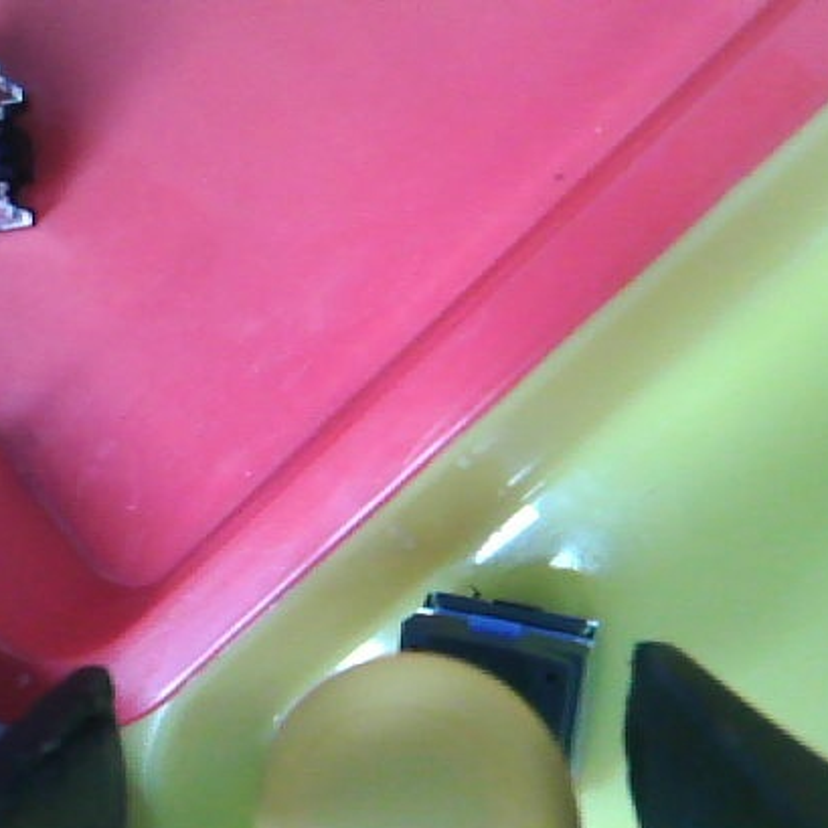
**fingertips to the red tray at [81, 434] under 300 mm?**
yes

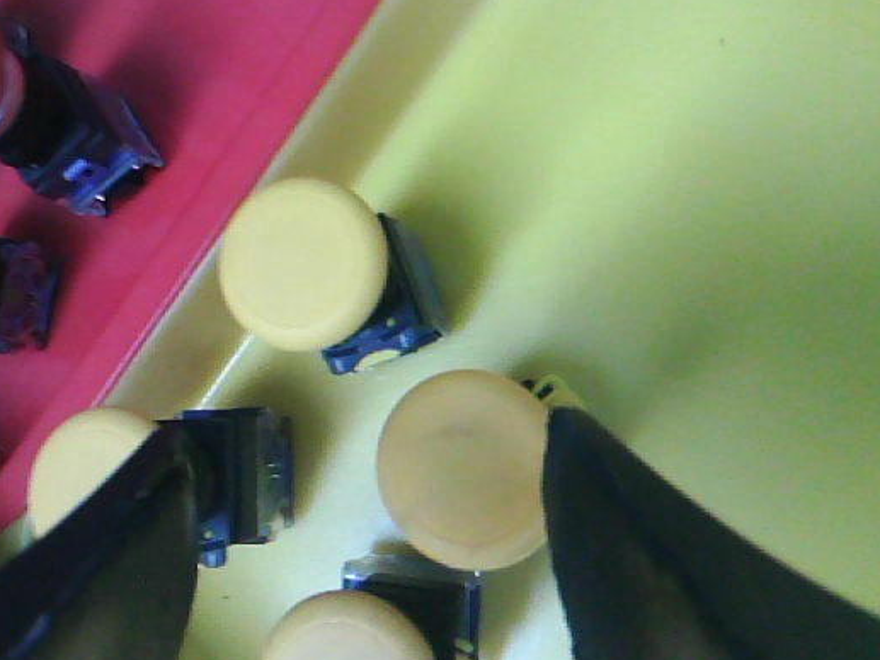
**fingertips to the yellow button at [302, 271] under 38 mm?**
no

